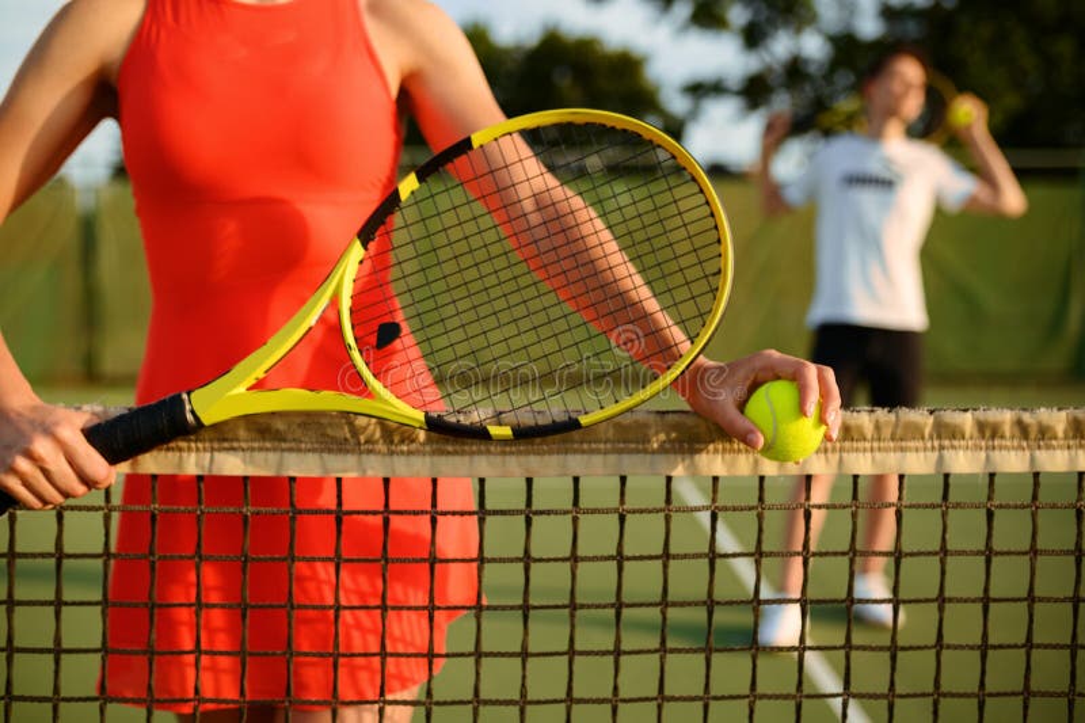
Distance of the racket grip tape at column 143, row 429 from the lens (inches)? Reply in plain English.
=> The camera is separated from the racket grip tape at column 143, row 429 by 50.9in.
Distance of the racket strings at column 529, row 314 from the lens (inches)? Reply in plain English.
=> The camera is separated from the racket strings at column 529, row 314 by 57.9in.
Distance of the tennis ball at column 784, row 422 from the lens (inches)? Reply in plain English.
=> The camera is separated from the tennis ball at column 784, row 422 by 50.7in.
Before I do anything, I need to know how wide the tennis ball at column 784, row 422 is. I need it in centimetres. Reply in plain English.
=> The true width of the tennis ball at column 784, row 422 is 6.4cm.
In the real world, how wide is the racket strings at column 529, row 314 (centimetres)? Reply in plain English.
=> Width-wise, the racket strings at column 529, row 314 comes in at 25.2cm.
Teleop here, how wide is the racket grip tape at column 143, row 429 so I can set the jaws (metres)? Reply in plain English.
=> From the image, the width of the racket grip tape at column 143, row 429 is estimated at 0.035m.
